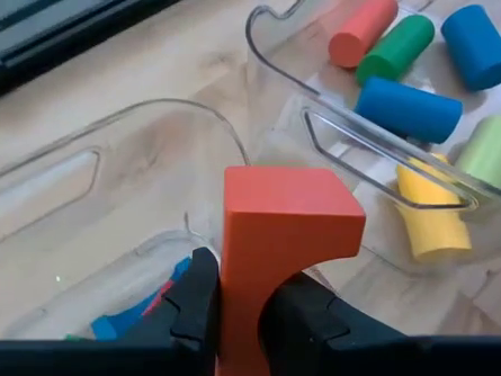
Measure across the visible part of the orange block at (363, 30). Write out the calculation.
Actual span ≈ 2.7 cm
Edge pixels: (349, 19), (376, 41)
Span in pixels = sqrt((376 - 349)^2 + (41 - 19)^2) = 35 px
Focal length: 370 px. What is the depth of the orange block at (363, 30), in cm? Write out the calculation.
Distance from the camera = focal length * actual span / span in pixels = 370 * 2.7 / 35 = 28.5 cm
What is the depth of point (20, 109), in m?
0.286
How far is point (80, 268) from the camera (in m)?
0.229
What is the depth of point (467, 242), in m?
0.203
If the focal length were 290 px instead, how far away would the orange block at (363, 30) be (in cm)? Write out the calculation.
Distance from the camera = focal length * actual span / span in pixels = 290 * 2.7 / 35 = 22.4 cm
